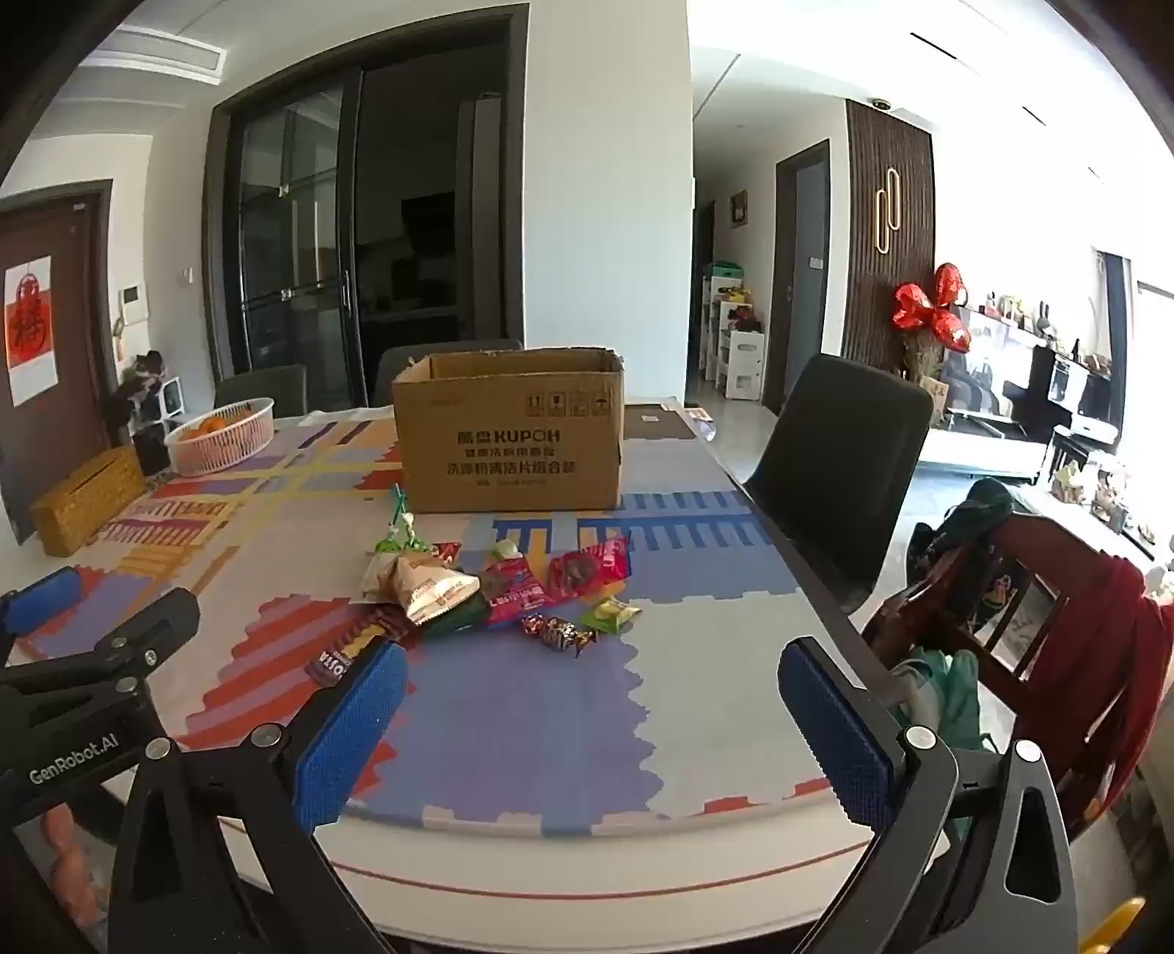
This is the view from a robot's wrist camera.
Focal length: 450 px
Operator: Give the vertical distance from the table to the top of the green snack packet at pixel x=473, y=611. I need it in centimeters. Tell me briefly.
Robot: It reaches 1.9 cm.
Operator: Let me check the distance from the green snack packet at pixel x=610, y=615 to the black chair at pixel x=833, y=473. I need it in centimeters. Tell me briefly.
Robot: Best guess: 64.8 cm.
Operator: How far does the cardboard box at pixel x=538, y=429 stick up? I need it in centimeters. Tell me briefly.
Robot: Its top is 15.0 cm up.
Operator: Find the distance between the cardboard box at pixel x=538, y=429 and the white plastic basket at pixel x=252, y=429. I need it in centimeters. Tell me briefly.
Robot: The distance is about 61.2 cm.
